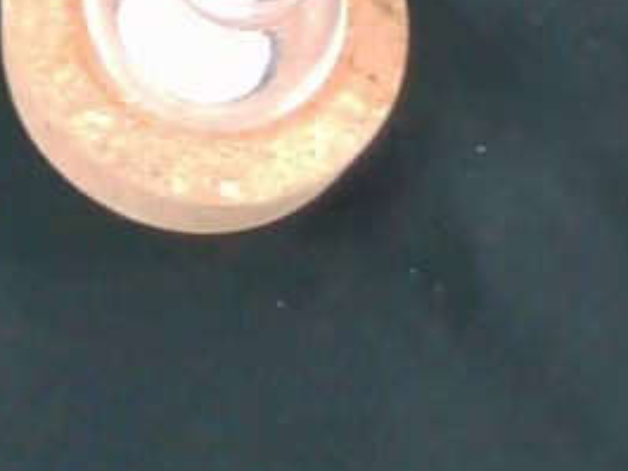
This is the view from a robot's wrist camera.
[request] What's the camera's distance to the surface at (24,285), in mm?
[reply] 302mm.
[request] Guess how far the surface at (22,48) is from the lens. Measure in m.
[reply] 0.284m.
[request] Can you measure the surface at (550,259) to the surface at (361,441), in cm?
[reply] 6.2cm.
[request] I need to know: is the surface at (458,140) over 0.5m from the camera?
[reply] No.
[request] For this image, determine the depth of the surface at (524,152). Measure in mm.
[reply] 332mm.
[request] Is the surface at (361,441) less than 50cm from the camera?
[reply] Yes.
